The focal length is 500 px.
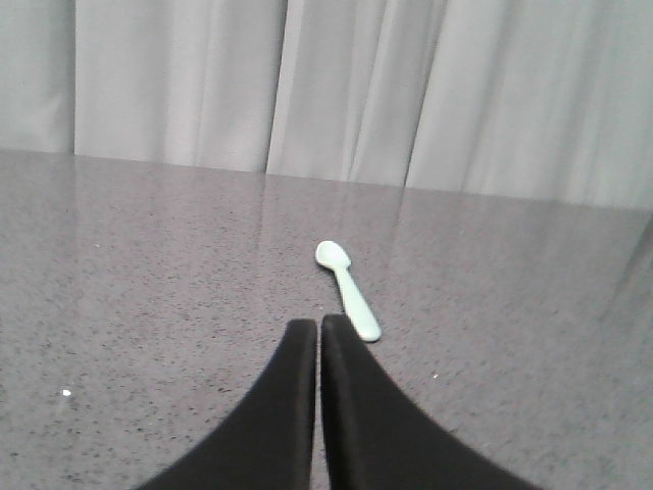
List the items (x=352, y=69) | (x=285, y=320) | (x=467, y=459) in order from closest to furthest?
(x=467, y=459)
(x=285, y=320)
(x=352, y=69)

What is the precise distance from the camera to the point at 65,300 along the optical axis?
14.17 inches

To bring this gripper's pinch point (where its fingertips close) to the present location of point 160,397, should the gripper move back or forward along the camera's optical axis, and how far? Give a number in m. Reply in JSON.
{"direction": "forward", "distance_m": 0.162}

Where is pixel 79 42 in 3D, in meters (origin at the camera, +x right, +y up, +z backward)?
(-0.307, 0.242, -0.664)

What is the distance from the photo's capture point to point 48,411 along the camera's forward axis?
10.29 inches

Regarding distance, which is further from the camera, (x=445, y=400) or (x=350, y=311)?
(x=350, y=311)

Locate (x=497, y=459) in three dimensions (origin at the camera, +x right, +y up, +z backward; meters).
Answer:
(0.099, -0.126, -0.278)

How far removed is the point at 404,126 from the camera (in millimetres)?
789

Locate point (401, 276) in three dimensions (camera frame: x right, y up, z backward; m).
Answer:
(0.084, -0.047, -0.486)

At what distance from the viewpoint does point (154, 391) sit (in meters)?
0.29

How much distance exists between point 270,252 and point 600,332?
299mm

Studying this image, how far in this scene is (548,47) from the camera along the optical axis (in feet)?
2.56

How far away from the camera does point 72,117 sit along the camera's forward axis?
0.70 meters

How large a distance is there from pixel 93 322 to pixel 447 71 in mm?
618

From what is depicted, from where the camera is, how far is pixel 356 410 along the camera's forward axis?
79 millimetres

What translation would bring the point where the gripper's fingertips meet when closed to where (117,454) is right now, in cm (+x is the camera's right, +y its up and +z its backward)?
(-9.4, -7.8, -12.3)

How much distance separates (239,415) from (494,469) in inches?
1.44

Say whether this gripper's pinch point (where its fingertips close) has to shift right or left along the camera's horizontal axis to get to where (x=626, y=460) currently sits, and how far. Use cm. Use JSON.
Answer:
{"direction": "right", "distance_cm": 17.8}

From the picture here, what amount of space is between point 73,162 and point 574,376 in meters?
0.62

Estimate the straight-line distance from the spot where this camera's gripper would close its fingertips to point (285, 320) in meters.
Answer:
0.26

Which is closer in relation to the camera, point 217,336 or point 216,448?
point 216,448

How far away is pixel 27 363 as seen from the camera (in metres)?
0.29

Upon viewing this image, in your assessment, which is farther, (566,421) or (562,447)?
(566,421)

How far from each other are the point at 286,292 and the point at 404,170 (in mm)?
454

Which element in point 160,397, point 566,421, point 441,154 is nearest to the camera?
point 160,397

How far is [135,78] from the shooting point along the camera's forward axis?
69.8cm

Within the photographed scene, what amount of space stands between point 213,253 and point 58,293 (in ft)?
0.46
